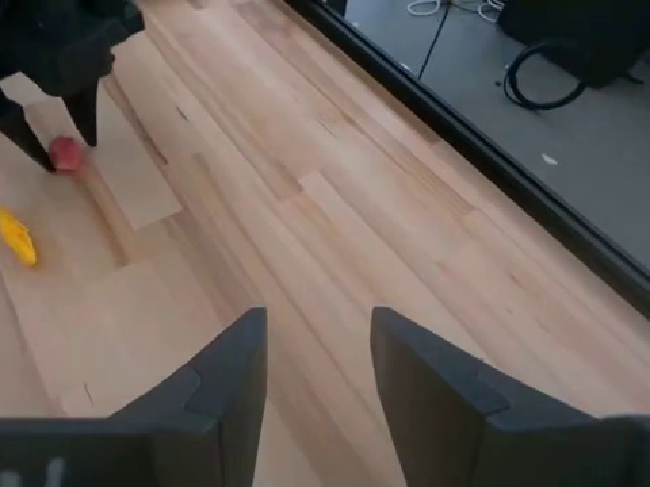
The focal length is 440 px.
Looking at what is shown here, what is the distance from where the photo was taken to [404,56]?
2.069 m

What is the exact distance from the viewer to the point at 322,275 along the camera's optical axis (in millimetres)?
330

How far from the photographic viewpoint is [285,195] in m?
0.367

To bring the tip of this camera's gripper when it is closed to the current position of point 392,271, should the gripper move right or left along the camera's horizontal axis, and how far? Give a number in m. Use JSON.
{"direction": "right", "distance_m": 0.051}

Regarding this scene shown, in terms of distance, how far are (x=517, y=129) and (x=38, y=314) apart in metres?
1.969

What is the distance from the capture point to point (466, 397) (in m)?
0.065

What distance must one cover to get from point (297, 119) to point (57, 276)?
0.829 feet

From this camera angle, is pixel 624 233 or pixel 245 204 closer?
pixel 245 204

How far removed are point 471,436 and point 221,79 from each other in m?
0.441

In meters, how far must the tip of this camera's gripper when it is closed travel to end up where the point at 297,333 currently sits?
0.197

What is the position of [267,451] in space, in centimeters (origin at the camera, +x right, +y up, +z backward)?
(-3.4, -12.3, -25.5)

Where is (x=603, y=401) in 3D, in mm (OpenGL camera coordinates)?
(190, -108, -316)

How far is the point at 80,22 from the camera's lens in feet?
0.811

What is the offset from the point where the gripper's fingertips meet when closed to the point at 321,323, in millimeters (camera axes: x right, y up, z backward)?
(-3, -37, -199)

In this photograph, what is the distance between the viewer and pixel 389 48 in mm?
2087

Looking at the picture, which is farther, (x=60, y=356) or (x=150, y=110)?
(x=150, y=110)

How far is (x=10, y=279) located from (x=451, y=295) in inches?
12.56

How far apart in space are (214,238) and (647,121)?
236.7 centimetres

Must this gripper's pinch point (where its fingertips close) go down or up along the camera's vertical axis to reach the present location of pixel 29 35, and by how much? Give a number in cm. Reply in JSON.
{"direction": "up", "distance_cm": 14.3}

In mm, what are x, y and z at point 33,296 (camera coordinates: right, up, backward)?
(-199, -36, -280)

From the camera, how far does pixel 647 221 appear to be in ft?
5.670

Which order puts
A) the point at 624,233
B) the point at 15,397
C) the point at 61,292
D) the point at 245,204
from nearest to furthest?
1. the point at 15,397
2. the point at 61,292
3. the point at 245,204
4. the point at 624,233

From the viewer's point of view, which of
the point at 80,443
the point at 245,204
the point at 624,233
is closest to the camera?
the point at 80,443

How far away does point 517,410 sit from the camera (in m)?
0.061

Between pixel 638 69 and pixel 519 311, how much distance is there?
2.592m

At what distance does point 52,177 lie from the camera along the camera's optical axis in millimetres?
336

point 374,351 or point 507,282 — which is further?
point 507,282
